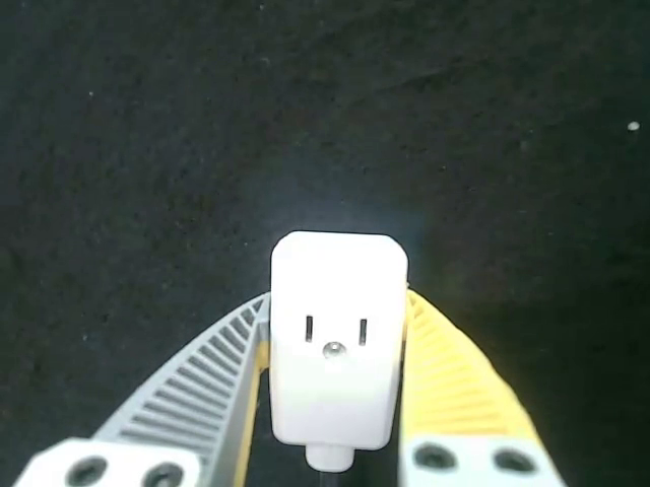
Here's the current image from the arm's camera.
| measured distance point x=168, y=435 to point x=138, y=434 (inches) | 0.2 |
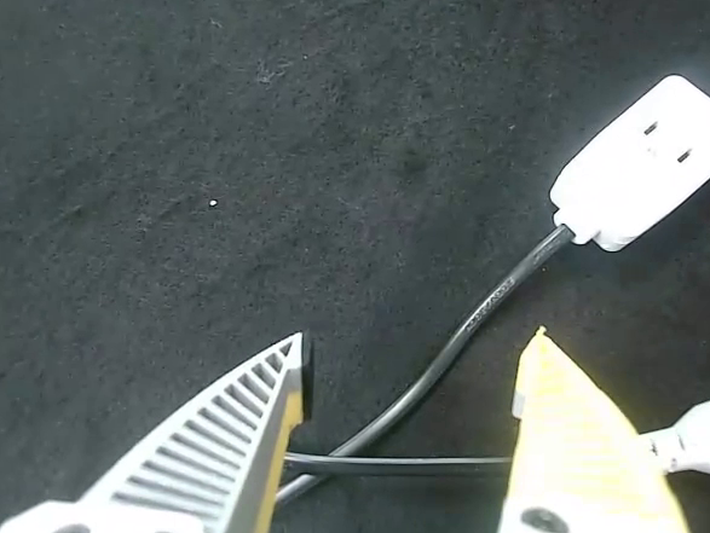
| measured distance the two-prong plug located at x=702, y=438 to the outlet socket located at x=646, y=161 (inches) | 3.0 |
